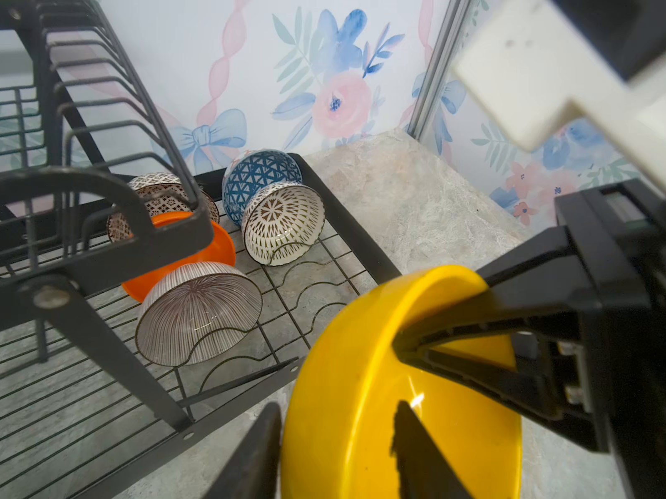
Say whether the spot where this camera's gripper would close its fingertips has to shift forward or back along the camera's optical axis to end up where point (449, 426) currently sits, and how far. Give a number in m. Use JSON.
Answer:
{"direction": "forward", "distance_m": 0.050}

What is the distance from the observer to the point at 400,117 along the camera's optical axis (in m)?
0.677

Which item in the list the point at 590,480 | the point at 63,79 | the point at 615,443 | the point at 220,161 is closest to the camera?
the point at 615,443

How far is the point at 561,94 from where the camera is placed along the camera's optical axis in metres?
0.062

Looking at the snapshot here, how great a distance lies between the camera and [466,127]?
626 mm

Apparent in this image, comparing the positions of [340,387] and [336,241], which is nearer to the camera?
[340,387]

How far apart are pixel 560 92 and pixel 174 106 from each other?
0.453 m

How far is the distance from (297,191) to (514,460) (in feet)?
1.055

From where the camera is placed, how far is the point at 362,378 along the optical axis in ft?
0.217

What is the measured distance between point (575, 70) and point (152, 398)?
0.225 metres

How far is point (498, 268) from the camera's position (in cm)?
11.2

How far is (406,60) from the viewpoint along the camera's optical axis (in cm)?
57.7

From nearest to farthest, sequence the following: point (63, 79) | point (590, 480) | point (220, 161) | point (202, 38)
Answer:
point (590, 480) → point (63, 79) → point (202, 38) → point (220, 161)

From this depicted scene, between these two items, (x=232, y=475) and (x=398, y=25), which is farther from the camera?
(x=398, y=25)

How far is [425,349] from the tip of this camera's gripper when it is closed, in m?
0.052

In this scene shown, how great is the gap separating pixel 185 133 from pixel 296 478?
466mm

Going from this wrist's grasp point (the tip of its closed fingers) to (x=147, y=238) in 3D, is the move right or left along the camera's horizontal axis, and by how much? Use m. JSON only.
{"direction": "left", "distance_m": 0.066}

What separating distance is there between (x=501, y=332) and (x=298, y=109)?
501 mm

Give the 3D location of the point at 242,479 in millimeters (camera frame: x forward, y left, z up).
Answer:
(61, 20, -47)

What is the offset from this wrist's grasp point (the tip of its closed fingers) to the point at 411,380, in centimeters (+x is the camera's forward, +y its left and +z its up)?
(5.3, -4.1, -1.2)

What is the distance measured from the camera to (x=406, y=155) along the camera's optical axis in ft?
2.052

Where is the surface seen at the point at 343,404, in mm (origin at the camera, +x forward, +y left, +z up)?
(66, -2, -34)

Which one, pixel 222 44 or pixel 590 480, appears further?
pixel 222 44

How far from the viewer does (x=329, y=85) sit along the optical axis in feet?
1.685

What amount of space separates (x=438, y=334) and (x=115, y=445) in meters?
0.313

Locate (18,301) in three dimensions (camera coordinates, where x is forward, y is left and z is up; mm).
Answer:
(86, 95, -15)

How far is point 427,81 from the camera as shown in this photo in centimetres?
63.6
